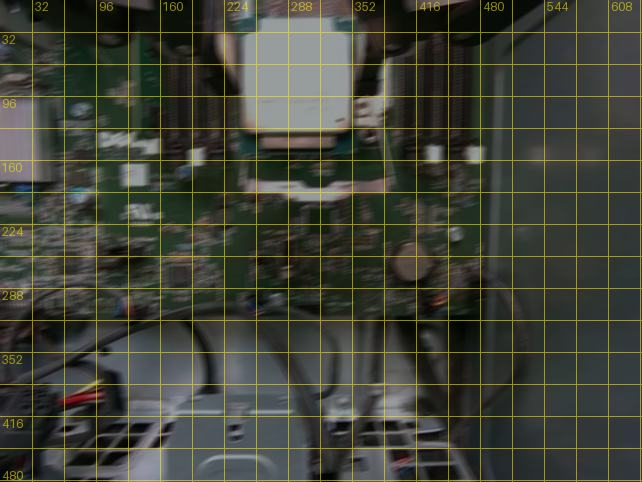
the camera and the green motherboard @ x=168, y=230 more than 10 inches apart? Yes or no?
no
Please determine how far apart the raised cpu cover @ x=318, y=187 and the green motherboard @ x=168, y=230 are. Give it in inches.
3.2 inches
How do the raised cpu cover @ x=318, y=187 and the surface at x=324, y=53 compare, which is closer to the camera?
the surface at x=324, y=53
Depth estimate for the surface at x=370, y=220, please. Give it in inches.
8.3 inches
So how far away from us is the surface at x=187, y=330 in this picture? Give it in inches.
8.9 inches
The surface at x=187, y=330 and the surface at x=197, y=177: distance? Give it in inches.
3.5 inches
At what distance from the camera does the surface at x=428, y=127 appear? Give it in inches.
8.0 inches
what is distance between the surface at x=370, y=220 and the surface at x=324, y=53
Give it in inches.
3.7 inches
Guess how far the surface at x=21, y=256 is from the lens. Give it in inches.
8.1 inches
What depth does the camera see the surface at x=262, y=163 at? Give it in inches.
8.1 inches
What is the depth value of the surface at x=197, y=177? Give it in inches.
8.1 inches
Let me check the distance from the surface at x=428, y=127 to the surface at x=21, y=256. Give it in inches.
8.8 inches
